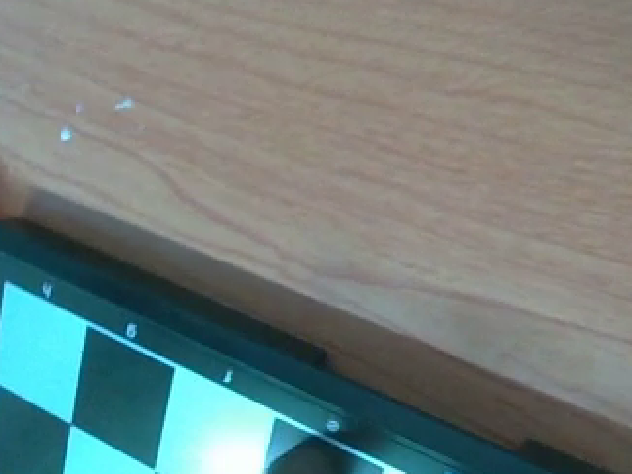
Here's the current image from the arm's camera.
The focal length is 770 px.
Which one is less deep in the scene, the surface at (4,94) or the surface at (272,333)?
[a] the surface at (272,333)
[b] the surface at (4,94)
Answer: [a]
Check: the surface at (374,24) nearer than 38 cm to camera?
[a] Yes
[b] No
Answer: [a]
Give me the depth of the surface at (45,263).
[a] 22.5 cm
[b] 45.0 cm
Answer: [a]
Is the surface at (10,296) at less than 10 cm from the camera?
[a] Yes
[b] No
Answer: [b]
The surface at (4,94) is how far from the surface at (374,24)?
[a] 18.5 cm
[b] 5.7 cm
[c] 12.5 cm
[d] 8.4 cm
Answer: [c]
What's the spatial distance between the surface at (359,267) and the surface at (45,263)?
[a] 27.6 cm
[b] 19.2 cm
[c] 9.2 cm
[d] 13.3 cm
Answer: [c]
